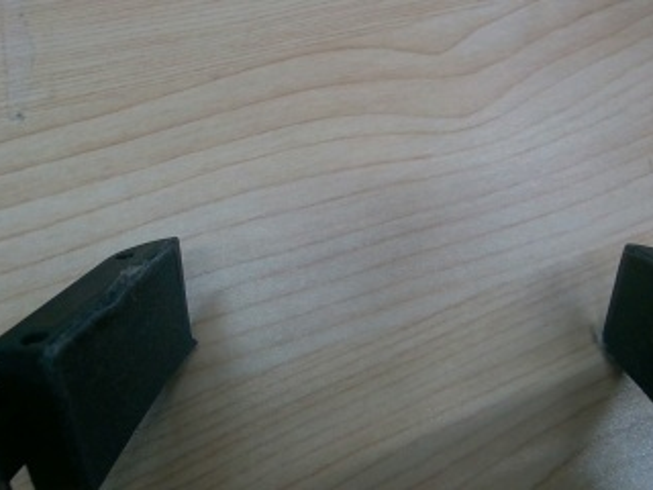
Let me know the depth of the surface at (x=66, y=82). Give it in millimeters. Looks like 136 mm.
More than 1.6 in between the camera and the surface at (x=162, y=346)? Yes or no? Yes.
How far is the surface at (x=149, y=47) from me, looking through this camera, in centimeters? About 14.1 cm.
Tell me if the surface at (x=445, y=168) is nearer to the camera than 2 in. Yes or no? No.
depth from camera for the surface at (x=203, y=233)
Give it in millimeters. About 113 mm from the camera.
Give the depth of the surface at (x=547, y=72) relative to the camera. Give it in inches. Its depth is about 5.1 in.
